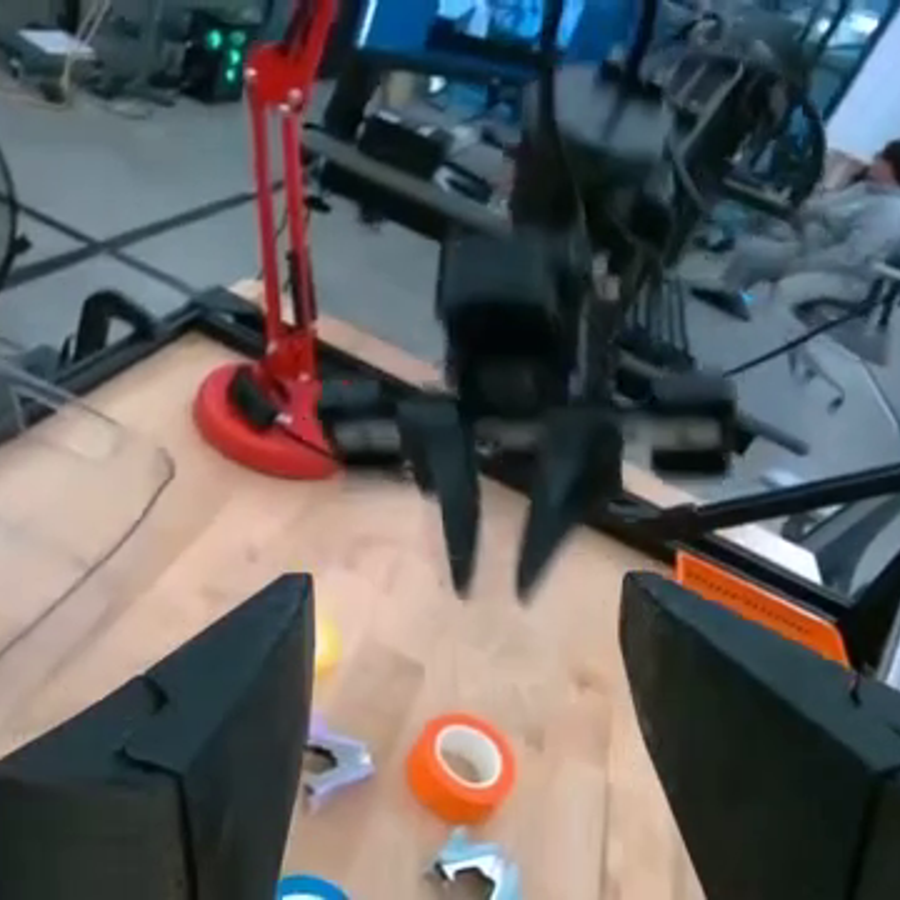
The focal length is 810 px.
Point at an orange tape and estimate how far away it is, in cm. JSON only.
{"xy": [463, 761], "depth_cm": 49.8}
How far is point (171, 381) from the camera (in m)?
0.74
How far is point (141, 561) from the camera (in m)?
0.55
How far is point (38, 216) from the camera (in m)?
2.94
